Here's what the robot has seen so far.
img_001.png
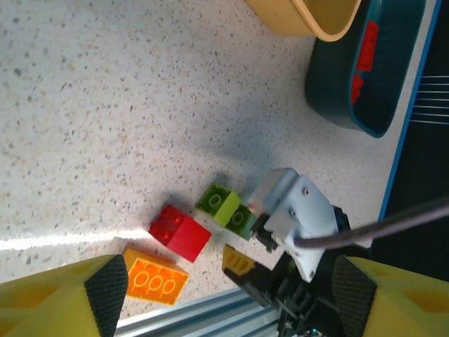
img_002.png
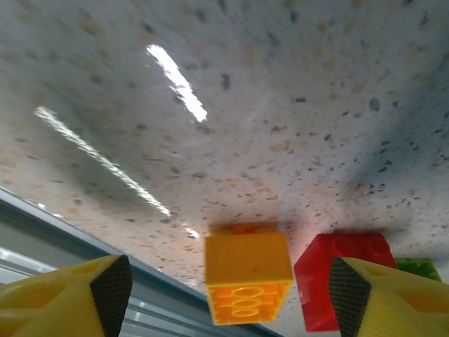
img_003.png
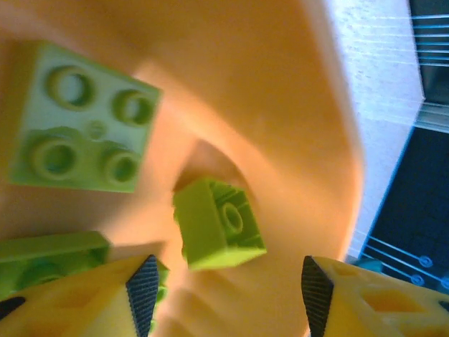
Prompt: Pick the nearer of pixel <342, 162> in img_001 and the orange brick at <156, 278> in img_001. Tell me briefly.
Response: Pretty sure it's the orange brick at <156, 278> in img_001.

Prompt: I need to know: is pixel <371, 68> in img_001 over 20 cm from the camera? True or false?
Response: true

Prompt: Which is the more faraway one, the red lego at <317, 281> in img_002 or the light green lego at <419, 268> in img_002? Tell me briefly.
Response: The light green lego is the more distant one.

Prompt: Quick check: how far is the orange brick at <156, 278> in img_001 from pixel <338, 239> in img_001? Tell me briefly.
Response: Approximately 15.6 cm.

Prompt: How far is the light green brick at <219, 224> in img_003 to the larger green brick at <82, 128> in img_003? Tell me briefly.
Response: Best guess: 5.9 cm.

